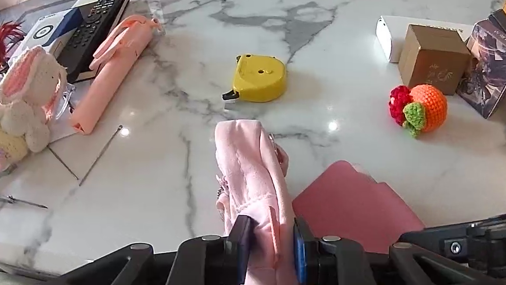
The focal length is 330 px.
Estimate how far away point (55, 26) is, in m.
0.361
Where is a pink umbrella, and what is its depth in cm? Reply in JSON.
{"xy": [115, 69], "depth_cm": 32.5}
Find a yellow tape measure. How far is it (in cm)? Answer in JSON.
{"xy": [259, 78], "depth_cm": 30.6}
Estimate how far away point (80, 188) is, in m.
0.259
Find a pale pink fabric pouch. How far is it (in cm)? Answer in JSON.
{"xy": [246, 161], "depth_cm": 15.9}
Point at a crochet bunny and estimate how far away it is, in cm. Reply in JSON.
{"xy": [27, 100], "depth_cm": 25.5}
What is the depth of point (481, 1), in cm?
47.2
